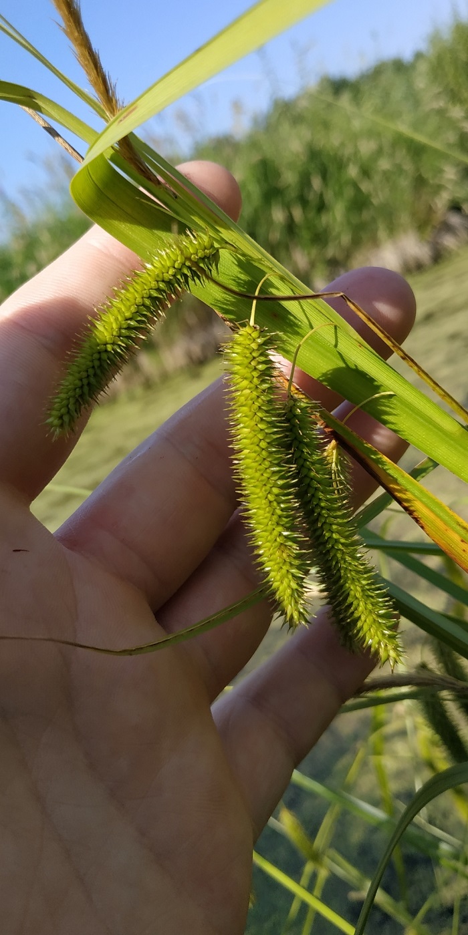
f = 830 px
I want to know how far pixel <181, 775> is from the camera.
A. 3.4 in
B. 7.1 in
B. 7.1 in
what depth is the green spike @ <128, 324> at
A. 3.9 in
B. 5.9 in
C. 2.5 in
B. 5.9 in
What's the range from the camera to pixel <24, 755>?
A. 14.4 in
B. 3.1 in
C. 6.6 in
C. 6.6 in
